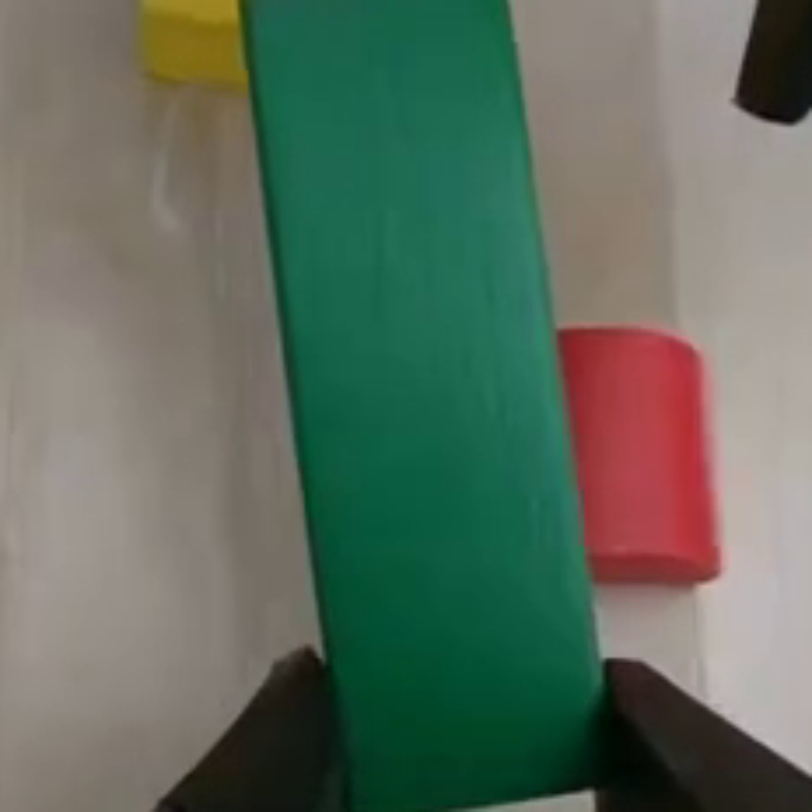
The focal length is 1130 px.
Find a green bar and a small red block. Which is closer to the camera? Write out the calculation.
Green bar: pixel (379, 47), depth ≈ 9.6 cm
Small red block: pixel (635, 393), depth ≈ 14.2 cm
Compare the depths: 9.6 < 14.2
Closer: green bar
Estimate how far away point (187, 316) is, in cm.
15.6
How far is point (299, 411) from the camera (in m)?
0.10
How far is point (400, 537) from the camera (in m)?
0.10
